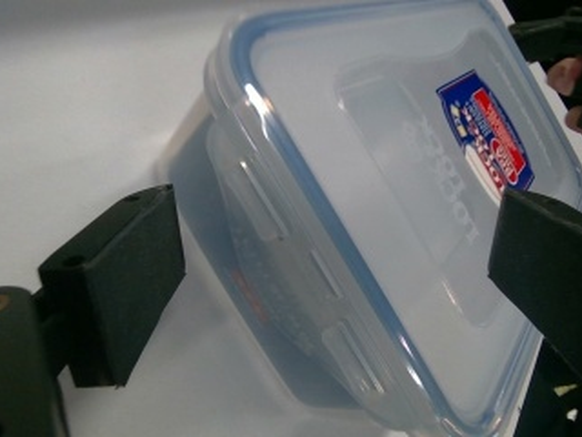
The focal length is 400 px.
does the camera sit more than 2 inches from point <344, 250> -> yes
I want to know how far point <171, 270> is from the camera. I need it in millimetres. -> around 102 millimetres
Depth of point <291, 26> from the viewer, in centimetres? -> around 10.4 centimetres
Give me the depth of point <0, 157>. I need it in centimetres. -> around 11.5 centimetres
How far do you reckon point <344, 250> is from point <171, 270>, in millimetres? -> around 45 millimetres
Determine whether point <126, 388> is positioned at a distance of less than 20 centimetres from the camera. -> yes
